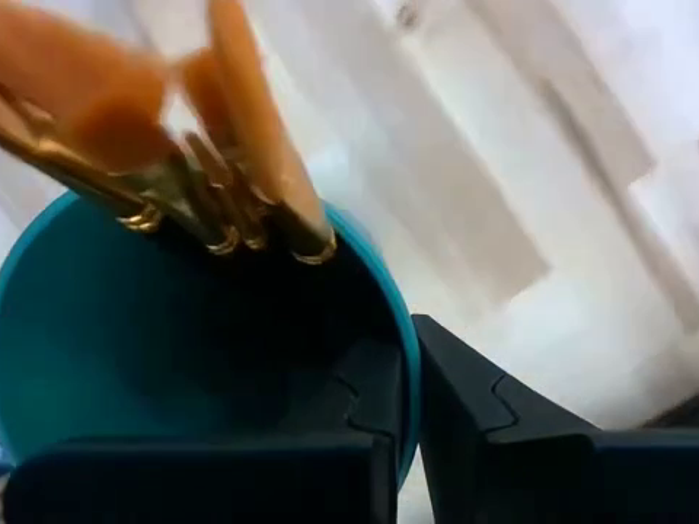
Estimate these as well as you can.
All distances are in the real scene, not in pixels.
The distance of pixel <626, 201> from pixel <73, 275> is about 20 cm.
Comparing pixel <73, 275> and pixel <669, 137>, the smaller distance from the camera belongs to pixel <73, 275>.
Judging by eye, pixel <207, 384> is 13 cm from the camera.
From the viewpoint of this photo, pixel <626, 201> is 19 cm away.
